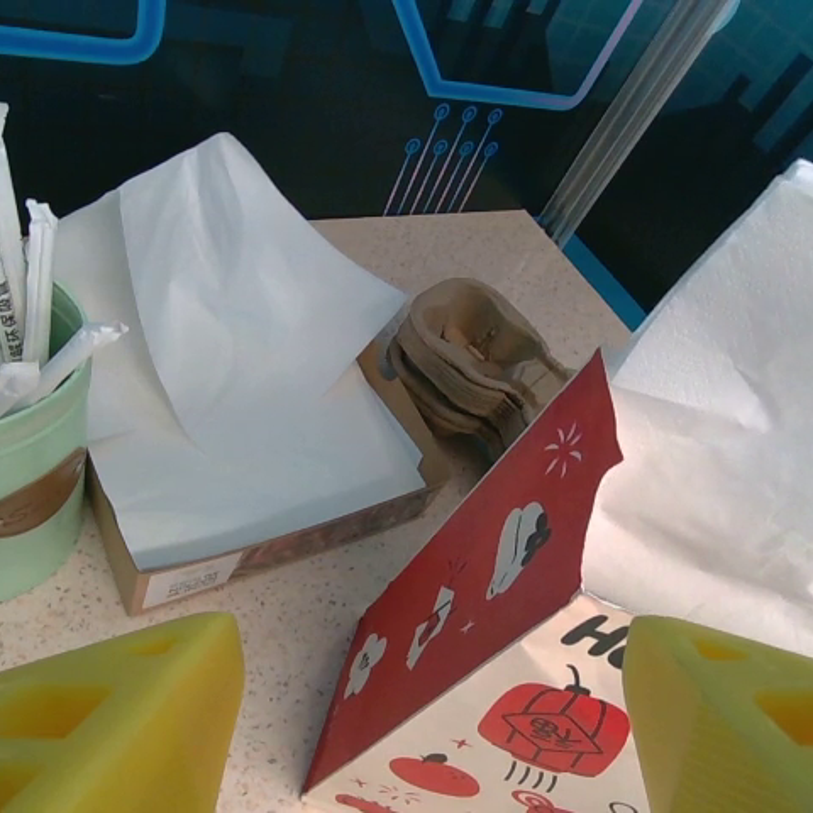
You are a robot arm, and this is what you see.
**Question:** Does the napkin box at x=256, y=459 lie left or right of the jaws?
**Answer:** left

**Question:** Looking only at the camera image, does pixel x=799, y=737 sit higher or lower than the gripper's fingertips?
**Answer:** lower

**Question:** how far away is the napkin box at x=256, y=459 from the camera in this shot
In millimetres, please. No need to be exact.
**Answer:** 434

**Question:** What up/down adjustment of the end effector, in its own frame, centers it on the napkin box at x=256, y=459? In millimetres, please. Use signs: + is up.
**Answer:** -156

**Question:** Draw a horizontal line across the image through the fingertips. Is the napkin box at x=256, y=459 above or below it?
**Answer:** above

